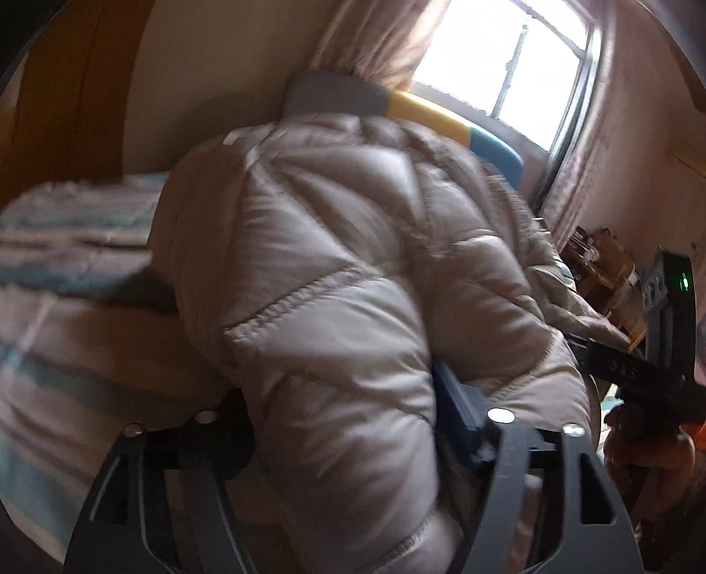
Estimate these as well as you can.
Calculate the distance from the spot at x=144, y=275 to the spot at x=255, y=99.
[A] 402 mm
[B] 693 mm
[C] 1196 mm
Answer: [C] 1196 mm
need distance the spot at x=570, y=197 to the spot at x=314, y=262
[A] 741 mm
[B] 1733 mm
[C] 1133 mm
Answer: [B] 1733 mm
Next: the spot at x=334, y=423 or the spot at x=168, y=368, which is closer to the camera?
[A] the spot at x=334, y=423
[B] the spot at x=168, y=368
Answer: [A] the spot at x=334, y=423
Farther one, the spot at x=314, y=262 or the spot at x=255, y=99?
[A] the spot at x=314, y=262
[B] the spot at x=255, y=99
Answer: [B] the spot at x=255, y=99
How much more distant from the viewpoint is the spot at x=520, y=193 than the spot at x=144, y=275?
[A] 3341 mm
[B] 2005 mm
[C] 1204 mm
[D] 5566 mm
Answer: [C] 1204 mm
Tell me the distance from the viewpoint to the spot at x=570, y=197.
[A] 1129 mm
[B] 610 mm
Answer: [A] 1129 mm
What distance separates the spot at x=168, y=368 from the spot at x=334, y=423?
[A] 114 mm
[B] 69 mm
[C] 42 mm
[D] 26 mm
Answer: [A] 114 mm
